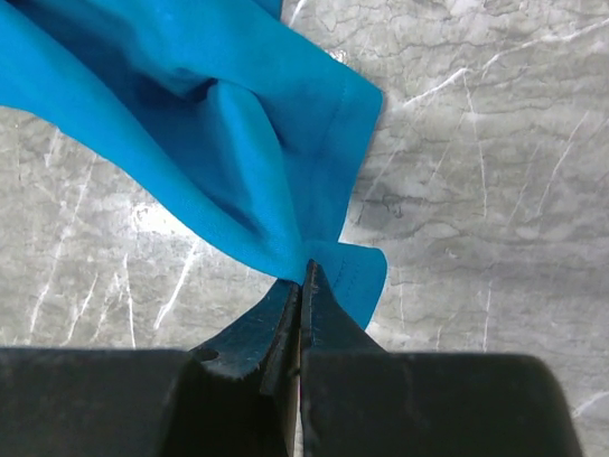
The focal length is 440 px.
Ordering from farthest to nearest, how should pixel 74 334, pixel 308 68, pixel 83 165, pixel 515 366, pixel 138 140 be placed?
pixel 74 334 > pixel 83 165 > pixel 308 68 > pixel 138 140 > pixel 515 366

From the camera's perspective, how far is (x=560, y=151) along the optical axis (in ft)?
0.630

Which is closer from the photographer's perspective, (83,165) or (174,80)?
(174,80)

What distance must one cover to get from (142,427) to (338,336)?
5.7 centimetres

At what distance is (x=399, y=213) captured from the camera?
21.8 cm

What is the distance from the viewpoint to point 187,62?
0.193 meters

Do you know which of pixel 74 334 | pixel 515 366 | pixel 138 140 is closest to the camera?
pixel 515 366

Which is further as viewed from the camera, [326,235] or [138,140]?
[326,235]

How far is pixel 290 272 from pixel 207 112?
9.7 centimetres

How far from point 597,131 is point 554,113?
0.77 inches

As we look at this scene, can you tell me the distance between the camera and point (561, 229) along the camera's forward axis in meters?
0.198

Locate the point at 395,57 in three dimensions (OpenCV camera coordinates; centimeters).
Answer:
(4.3, -8.0, 20.3)

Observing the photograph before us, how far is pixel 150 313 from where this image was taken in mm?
272

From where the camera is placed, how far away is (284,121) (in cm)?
19.9

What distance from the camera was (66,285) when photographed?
28.5 centimetres

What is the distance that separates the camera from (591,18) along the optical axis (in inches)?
7.01

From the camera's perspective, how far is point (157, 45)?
7.88 inches

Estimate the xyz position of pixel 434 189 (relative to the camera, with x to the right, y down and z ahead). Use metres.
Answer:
(0.063, -0.019, 0.210)

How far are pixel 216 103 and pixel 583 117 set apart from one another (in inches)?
6.34

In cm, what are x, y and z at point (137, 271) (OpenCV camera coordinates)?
(-10.0, 2.6, 26.8)

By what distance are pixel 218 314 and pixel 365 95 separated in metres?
0.147

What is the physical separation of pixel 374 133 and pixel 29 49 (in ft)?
0.568

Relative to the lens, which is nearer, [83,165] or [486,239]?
[486,239]
